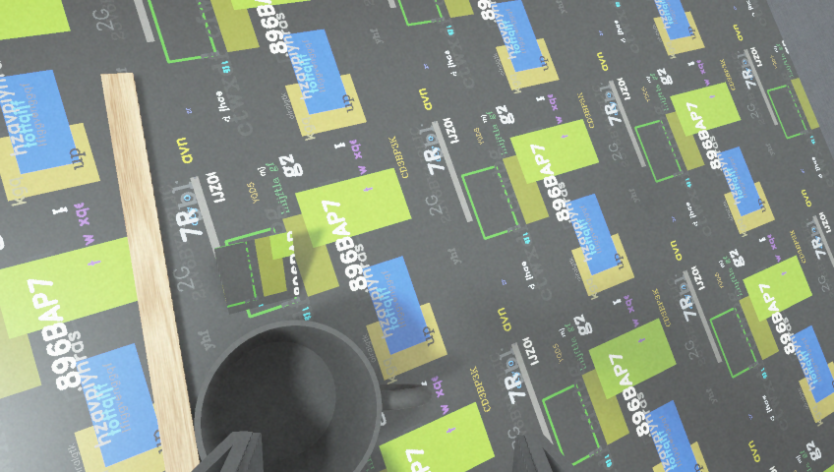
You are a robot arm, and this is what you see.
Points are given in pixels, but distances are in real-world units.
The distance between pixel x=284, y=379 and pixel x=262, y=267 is 0.070 m.
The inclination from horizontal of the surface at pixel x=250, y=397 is 0°.
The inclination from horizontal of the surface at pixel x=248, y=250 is 46°.
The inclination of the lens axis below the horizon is 68°.
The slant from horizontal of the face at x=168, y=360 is 0°.
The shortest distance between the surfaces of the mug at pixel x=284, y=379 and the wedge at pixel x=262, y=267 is 0.021 m.
